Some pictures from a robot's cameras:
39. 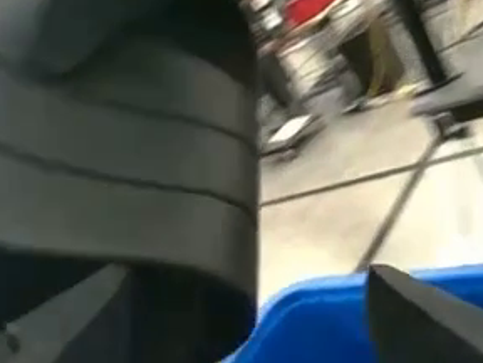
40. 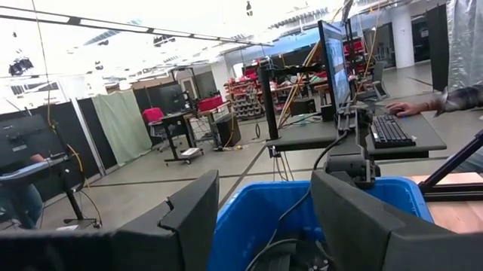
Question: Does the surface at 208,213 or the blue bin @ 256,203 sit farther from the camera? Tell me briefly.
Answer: Looks like the blue bin @ 256,203.

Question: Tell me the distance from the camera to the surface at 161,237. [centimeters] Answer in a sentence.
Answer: The camera is 4.9 cm from the surface at 161,237.

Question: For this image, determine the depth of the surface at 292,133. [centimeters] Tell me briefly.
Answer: 143.5 cm, roughly.

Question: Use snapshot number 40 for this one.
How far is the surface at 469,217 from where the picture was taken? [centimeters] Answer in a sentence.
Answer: The surface at 469,217 sits about 69.6 cm away.

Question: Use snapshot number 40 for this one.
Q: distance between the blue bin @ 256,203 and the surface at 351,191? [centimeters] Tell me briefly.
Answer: Somewhere around 69.5 cm.

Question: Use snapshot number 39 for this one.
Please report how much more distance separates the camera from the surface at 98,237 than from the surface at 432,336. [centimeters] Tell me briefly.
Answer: Close to 4.5 cm.

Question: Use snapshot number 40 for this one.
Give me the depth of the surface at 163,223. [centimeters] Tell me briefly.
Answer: 6.1 cm from the camera.

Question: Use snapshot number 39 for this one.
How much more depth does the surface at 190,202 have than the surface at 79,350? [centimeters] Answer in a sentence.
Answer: I'd say 6.8 cm.

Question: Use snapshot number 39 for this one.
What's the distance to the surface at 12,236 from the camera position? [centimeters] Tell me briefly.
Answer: Looks like 12.2 cm.

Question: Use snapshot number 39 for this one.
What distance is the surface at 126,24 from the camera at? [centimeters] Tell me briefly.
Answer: Somewhere near 15.2 cm.

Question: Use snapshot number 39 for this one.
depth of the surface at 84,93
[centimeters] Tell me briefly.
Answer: About 14.5 cm.

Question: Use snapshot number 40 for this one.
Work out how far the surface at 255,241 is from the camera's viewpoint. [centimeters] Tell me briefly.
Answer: 72.6 cm from the camera.

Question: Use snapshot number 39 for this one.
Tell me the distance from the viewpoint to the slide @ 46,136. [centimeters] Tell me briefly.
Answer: Somewhere near 13.6 cm.

